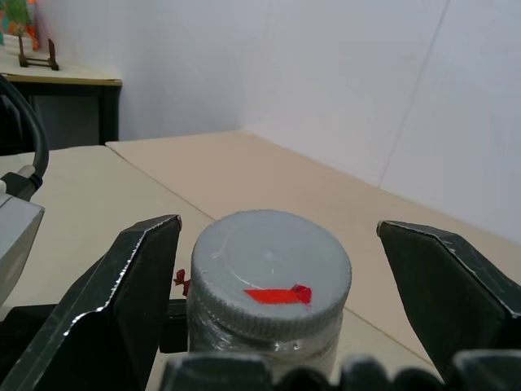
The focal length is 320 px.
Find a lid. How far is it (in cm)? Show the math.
Position in the image: (270, 265)
Edge pixels: (192, 268), (350, 282)
Size in the image = √((350 - 192)² + (282 - 268)²) = 159 px
True size ≈ 3.9 cm
Depth = focal length · true size / size in the image = 320 · 3.9 / 159 = 7.8 cm
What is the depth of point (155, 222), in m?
0.09
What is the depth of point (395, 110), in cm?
60.9
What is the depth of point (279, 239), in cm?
8.7
